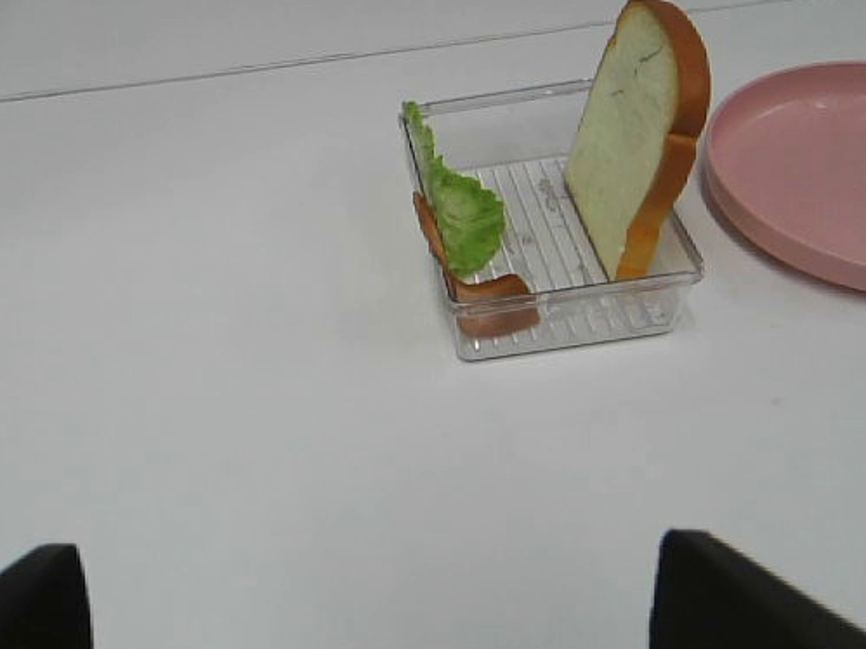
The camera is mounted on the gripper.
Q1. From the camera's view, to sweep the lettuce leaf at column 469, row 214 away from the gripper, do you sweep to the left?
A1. no

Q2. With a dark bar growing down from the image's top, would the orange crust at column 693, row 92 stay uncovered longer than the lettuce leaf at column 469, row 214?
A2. no

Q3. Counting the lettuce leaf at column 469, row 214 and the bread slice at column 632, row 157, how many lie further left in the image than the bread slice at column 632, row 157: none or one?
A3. one

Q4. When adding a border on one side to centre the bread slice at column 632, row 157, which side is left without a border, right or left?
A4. left

